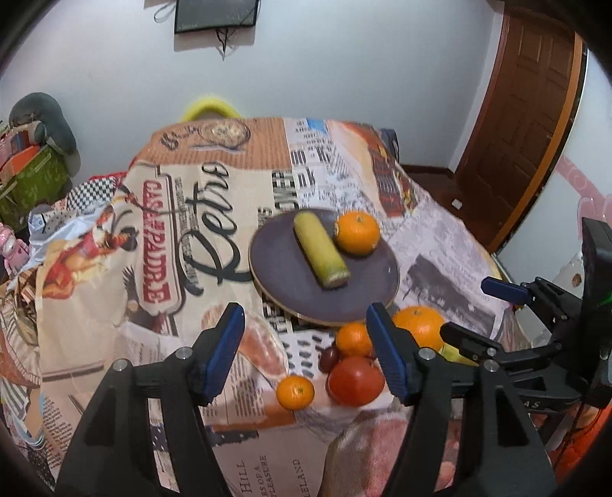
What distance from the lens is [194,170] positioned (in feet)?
1.309

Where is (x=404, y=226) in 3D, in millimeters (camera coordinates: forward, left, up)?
(388, -171, 35)

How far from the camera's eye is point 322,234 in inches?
11.74

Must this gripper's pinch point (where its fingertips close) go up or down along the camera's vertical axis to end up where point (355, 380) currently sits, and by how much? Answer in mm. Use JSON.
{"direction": "down", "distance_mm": 78}

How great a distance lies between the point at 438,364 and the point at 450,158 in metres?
2.438

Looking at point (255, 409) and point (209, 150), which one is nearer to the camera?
point (255, 409)

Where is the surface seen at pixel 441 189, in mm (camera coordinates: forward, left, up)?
(1782, -1183, 495)

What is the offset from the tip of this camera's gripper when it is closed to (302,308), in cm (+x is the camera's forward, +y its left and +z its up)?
(11.2, 0.5, -3.1)

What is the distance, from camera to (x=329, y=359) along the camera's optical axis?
20.6cm

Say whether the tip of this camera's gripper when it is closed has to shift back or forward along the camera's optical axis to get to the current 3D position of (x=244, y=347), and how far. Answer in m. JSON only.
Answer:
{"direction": "forward", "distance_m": 0.077}

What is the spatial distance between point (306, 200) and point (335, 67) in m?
1.151

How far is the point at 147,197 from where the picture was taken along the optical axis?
1.092 feet

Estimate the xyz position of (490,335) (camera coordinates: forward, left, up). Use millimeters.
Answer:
(247, -269, -131)

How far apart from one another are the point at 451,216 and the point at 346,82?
1.155 metres

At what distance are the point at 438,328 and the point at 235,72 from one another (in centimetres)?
132.4

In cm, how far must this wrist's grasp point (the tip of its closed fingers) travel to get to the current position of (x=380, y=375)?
11.3

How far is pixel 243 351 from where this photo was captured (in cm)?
20.6

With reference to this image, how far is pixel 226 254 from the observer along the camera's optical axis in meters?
0.294

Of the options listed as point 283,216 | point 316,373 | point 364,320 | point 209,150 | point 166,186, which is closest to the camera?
point 316,373

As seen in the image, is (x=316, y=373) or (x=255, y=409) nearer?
(x=255, y=409)

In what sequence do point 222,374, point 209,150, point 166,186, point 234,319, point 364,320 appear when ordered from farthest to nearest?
1. point 209,150
2. point 166,186
3. point 364,320
4. point 234,319
5. point 222,374

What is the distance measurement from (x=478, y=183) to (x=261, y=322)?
2234 mm

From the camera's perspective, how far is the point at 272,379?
0.195 meters

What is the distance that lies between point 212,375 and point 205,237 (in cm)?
27.0

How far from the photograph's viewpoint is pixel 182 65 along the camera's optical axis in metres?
0.794

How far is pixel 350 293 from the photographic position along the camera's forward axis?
27.9 cm

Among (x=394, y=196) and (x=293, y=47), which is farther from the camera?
(x=293, y=47)
